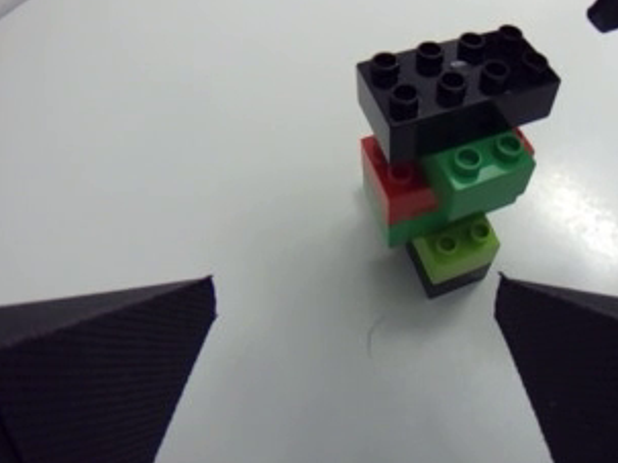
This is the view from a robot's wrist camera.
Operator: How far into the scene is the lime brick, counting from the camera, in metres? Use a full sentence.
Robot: Along the camera's viewing axis, the lime brick is 0.190 m out.
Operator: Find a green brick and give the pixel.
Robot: (480,170)
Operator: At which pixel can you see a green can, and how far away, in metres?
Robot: This photo doesn't show any green can.
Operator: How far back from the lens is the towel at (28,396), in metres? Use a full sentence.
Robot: The camera can't see the towel from here.
